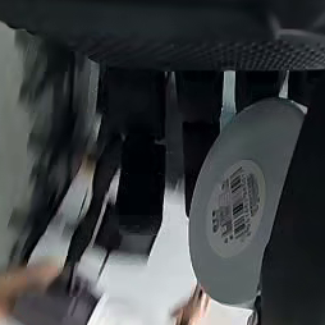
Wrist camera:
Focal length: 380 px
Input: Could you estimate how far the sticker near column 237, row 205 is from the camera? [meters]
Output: 0.101m.
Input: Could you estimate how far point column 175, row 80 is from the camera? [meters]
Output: 0.128m.
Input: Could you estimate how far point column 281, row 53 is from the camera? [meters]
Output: 0.063m.
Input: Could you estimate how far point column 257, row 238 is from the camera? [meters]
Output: 0.091m.
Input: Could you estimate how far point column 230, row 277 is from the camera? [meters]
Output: 0.096m.
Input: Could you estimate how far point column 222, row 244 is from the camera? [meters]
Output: 0.102m.
